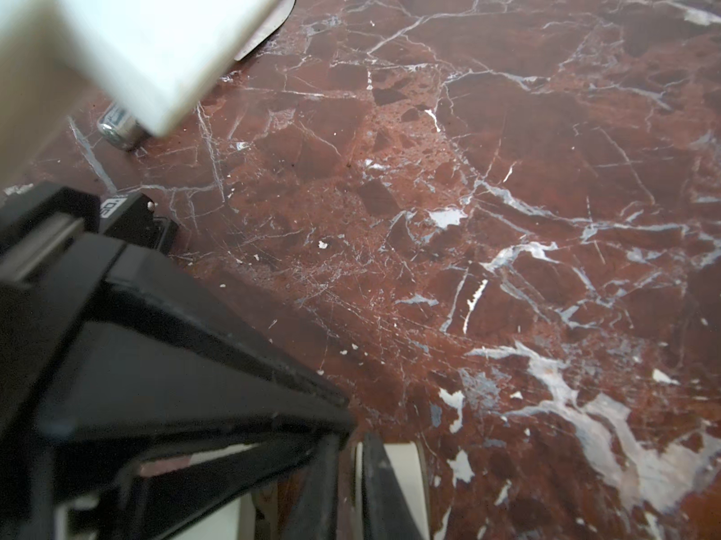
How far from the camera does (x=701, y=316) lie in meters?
0.15

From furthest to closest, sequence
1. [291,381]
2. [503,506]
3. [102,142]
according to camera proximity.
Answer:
[102,142]
[503,506]
[291,381]

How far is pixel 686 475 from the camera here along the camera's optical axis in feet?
0.40

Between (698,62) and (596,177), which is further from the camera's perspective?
(698,62)

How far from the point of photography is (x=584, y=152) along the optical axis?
20.8cm

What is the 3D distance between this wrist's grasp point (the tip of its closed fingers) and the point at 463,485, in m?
0.06

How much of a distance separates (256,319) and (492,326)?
0.12 meters

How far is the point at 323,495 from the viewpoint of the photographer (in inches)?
2.61

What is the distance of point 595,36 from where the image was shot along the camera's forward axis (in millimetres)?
272

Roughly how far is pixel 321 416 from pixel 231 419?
0.03 meters

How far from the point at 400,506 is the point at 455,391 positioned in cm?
8.5

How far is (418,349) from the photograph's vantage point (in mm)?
153

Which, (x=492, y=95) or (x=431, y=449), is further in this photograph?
(x=492, y=95)

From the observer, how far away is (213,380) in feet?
0.22

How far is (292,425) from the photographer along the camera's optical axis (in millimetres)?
83

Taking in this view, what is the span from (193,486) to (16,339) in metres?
0.06

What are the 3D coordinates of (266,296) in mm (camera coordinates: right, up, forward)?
(-55, -14, 175)

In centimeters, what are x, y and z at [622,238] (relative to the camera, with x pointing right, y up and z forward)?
(14.2, 1.6, 17.4)

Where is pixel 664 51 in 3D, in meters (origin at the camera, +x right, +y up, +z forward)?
(0.236, 0.159, 0.251)

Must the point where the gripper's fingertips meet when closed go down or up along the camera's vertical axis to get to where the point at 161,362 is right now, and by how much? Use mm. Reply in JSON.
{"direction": "up", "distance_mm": 34}

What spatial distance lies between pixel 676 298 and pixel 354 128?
0.22m

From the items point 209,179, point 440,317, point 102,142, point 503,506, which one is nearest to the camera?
point 503,506

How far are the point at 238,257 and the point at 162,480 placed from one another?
0.418 feet

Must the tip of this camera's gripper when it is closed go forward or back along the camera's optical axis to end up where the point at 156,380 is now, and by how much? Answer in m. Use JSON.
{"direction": "back", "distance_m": 0.037}

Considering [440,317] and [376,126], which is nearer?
[440,317]

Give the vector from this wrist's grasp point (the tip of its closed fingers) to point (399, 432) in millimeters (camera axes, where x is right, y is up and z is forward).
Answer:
(23, -16, 41)

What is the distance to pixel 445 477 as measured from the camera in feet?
0.41
